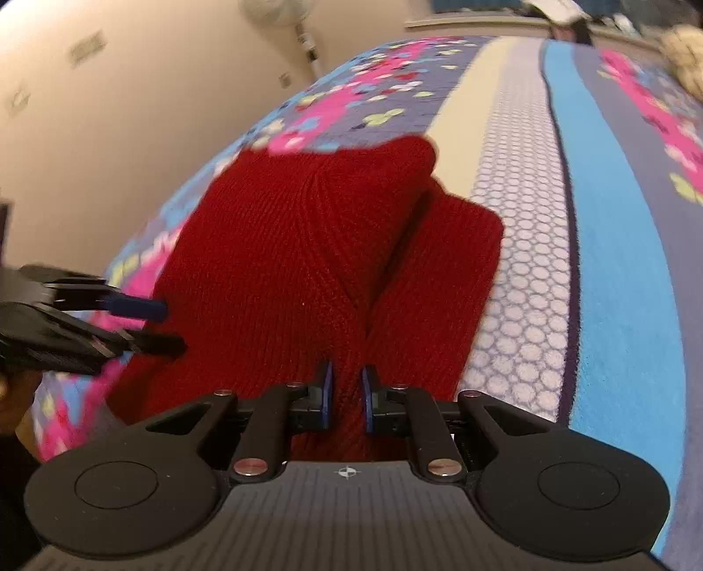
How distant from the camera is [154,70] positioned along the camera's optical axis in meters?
1.04

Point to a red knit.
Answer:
(286, 263)

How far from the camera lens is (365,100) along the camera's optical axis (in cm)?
61.6

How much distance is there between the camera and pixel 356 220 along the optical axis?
7.65 inches

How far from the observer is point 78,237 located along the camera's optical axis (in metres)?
0.97

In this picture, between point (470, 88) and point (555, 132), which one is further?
point (470, 88)

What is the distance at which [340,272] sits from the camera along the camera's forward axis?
0.592 ft

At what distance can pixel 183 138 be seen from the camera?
4.302 ft

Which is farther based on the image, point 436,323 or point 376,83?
point 376,83

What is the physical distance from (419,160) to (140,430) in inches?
8.91

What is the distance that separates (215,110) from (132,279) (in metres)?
1.43

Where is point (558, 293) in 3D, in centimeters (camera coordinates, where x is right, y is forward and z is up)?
(15.9, 21.3, 0.0)

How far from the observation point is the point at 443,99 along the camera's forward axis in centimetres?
52.4

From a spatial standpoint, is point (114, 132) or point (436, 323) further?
point (114, 132)

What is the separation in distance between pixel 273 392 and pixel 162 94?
163.3 cm

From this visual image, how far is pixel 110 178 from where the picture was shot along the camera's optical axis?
41.07 inches

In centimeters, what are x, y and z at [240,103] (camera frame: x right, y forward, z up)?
(-60.1, 154.3, 105.5)

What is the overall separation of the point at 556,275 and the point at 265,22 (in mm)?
2041
